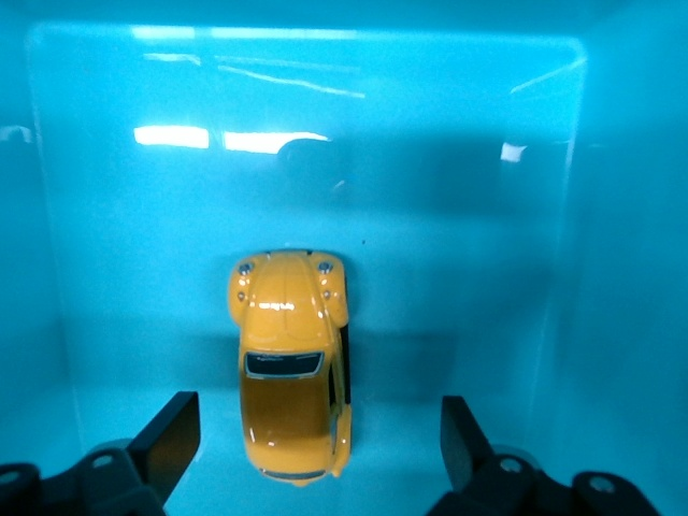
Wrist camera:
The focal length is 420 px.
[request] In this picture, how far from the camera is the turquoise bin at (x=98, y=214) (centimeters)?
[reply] ~18 centimeters.
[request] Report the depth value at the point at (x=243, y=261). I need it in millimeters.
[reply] ~176 millimeters.
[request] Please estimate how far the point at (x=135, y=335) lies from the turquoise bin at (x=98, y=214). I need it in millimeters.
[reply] ~58 millimeters.
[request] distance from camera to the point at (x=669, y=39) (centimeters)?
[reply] ~13 centimeters.
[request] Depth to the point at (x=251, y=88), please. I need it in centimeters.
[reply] ~17 centimeters.
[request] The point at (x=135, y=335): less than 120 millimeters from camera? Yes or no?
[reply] No.
